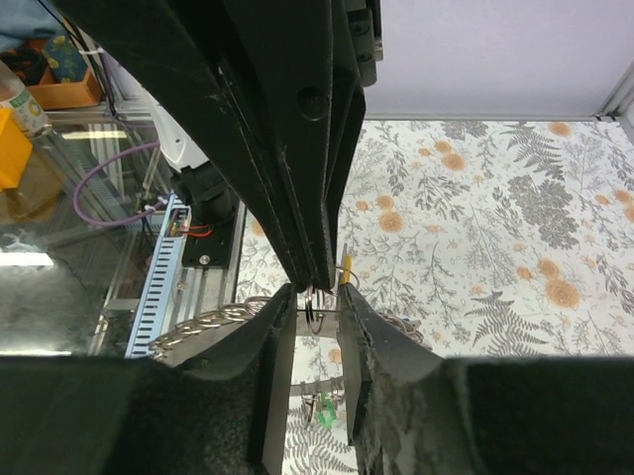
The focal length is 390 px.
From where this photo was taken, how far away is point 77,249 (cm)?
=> 59.6 cm.
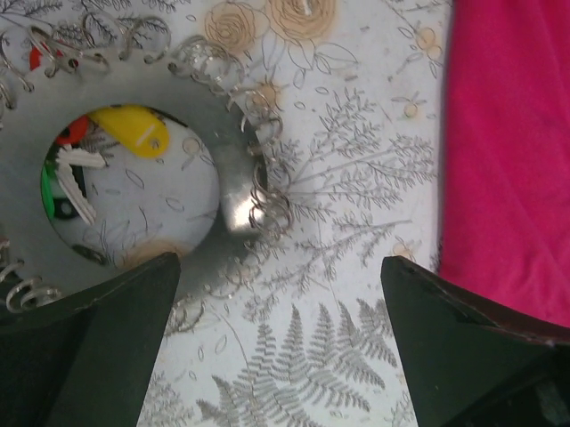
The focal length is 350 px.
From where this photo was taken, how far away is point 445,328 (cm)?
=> 9.2 cm.
